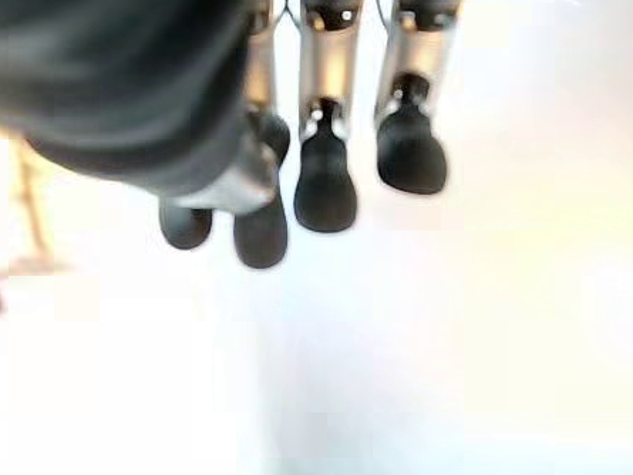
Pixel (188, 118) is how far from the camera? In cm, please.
Approximately 5.9 centimetres
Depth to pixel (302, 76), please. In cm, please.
Approximately 13.2 centimetres
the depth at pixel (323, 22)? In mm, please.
Approximately 119 millimetres
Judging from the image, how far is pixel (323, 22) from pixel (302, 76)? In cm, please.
Approximately 1.8 centimetres
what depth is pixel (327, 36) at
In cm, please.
Approximately 12.2 centimetres
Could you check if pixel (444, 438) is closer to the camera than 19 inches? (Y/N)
Y
